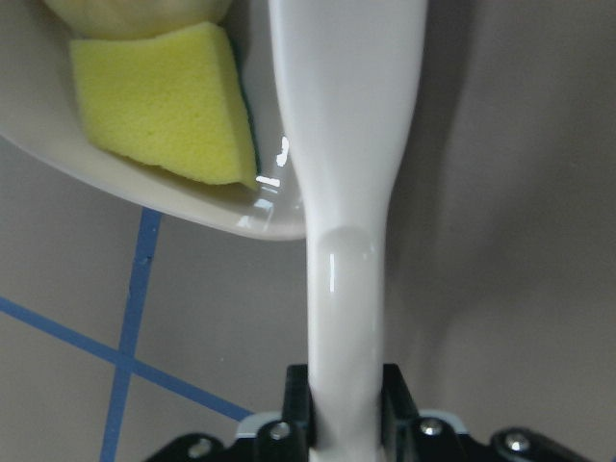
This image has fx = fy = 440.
quick check: point (x=15, y=243) or point (x=382, y=36) closer to cam? Tell me briefly.
Looks like point (x=382, y=36).
For this image, determine the depth of point (x=324, y=299). Tell me briefly.
5.0 inches or so.
Distance of point (x=13, y=276) from the lens? Tell me briefly.
Roughly 9.7 inches from the viewpoint.
Quick one: depth of point (x=171, y=429)? Tell me briefly.
Around 9.9 inches.
